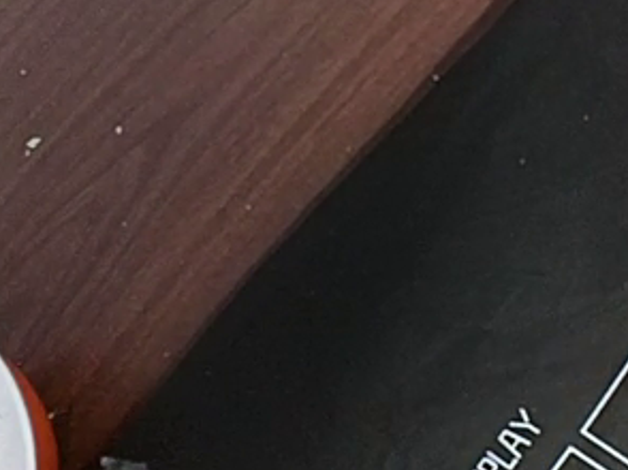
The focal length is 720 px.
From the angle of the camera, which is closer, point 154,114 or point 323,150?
point 323,150

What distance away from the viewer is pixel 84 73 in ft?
1.217

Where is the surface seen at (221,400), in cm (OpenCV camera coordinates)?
(-4.0, 7.0, 29.8)

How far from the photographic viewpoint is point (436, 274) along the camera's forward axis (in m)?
0.285

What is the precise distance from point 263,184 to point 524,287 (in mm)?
124

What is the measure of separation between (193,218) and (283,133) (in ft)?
0.187

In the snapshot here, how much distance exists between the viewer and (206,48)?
0.353 meters

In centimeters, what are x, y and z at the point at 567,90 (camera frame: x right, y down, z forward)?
(10.7, -6.1, 28.6)

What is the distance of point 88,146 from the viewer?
0.357 meters

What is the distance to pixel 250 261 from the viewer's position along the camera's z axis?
316 millimetres

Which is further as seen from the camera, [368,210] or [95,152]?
[95,152]

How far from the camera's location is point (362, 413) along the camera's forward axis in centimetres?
28.0

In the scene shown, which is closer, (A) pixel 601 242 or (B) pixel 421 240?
(A) pixel 601 242

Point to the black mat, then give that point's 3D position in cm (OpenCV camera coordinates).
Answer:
(597,321), at (10.9, 3.6, 26.3)

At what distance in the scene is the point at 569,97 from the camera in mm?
285

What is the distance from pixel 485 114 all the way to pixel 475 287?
0.074 metres

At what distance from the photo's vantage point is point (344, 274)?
0.973ft

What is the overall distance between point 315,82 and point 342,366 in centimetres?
13.2
